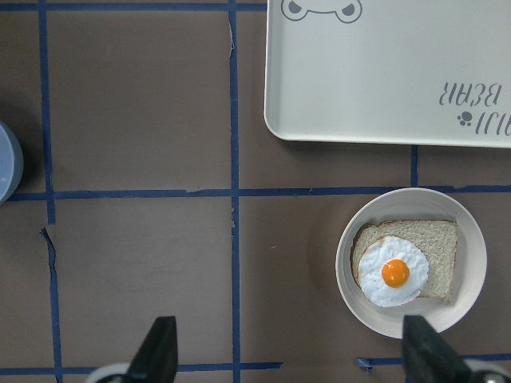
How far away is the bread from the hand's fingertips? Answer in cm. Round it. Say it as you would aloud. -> Thirty-nine centimetres
